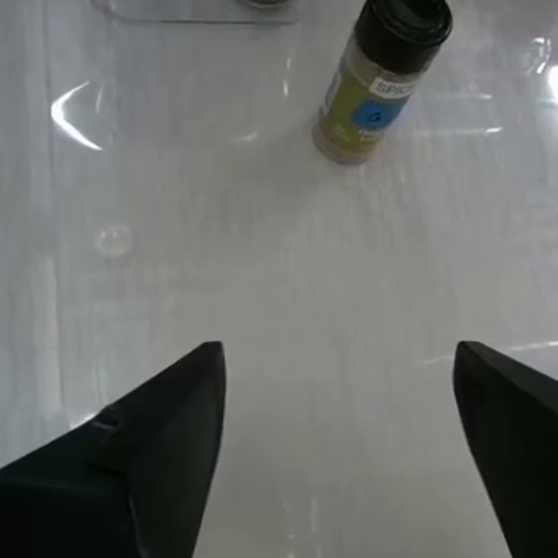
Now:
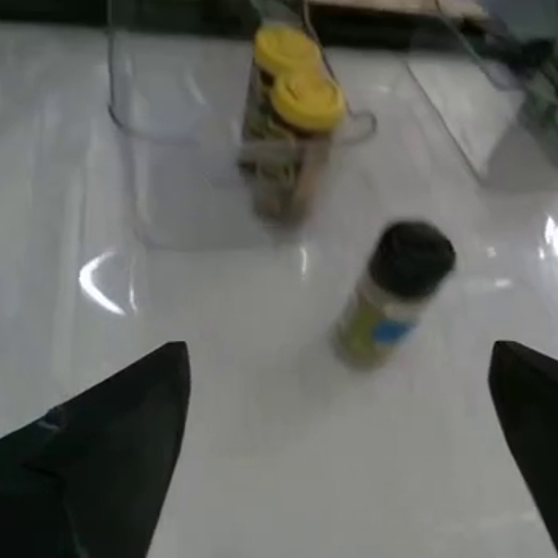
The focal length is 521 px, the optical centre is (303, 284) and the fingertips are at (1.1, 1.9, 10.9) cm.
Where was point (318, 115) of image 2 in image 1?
out of view
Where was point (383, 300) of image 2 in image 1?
[369, 75]
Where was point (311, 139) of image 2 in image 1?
out of view
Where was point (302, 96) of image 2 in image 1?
out of view
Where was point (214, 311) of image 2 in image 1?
[187, 96]
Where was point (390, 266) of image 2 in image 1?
[378, 26]
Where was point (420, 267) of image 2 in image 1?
[410, 33]
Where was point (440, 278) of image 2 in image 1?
[433, 52]
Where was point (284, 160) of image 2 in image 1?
out of view
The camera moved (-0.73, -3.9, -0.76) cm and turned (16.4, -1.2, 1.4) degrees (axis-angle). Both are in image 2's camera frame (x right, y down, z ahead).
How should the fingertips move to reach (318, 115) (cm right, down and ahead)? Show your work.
Same point in image 1: out of view, so can't triangulate
Depth ≈ 32.9 cm
Right of the camera = (x - centre x) · depth / focal length = (318 - 303) · 32.9 / 521 = 0.9 cm
Down from the camera = (y - centre y) · depth / focal length = (115 - 284) · 32.9 / 521 = -10.7 cm
Offset = (right, down, depth) - fingertips = (0.9, -10.7, 32.9) - (1.1, 1.9, 10.9) = (-0.2, -12.6, 22.0) cm
If I closed now, would that point be between the fingertips? no
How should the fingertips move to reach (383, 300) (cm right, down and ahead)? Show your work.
Same point in image 1: (369, 75)
Lens distortion: small
With the camera's turn undone = (369, 75) rotated by (-16.4, 1.2, -1.4) degrees = (372, 232)
Shift in y = 232 - 300 = -68 px
Pixels from centre = 232 - 284 = -52 px
Depth = (focal length · move down - pixels from centre · move ahead) / shift = (521 · (-3.9) - (-52) · (-0.76)) / (-68) = (-2031.9 - 39.52) / (-68) = -2071.42 / (-68) = 30.5 cm
Right of the camera = (x - centre x) · depth / focal length = (383 - 303) · 30.5 / 521 = 4.7 cm
Down from the camera = (y - centre y) · depth / focal length = (300 - 284) · 30.5 / 521 = 0.9 cm
Offset = (right, down, depth) - fingertips = (4.7, 0.9, 30.5) - (1.1, 1.9, 10.9) = (3.6, -1.0, 19.6) cm
If I closed now, would that point be between the fingertips? no
